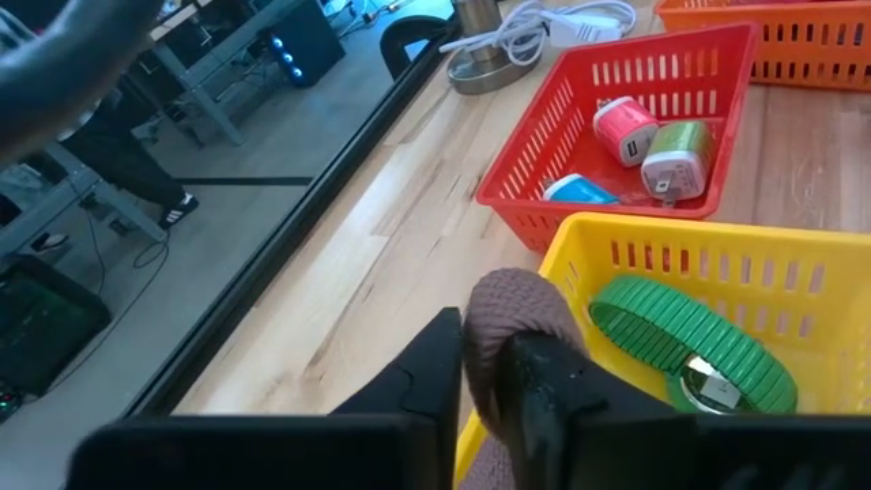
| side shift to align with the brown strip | 0.2 in right |
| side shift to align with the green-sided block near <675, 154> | 4.5 in right |
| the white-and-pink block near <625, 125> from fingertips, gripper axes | 4.0 in right / 1.4 in up / 7.1 in forward |
